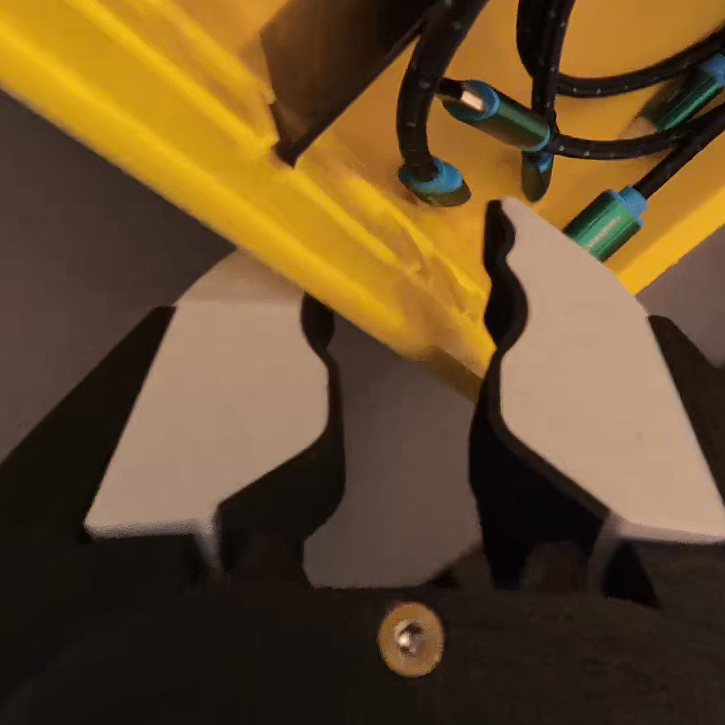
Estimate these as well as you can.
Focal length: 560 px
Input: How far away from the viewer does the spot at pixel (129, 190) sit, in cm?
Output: 17.6
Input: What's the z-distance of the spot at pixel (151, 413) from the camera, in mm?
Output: 81
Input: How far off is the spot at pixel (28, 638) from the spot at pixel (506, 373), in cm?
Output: 6.0
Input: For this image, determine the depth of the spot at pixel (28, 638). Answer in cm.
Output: 6.3
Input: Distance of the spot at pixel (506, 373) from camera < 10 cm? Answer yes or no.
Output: yes
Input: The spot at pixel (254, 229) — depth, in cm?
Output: 8.3
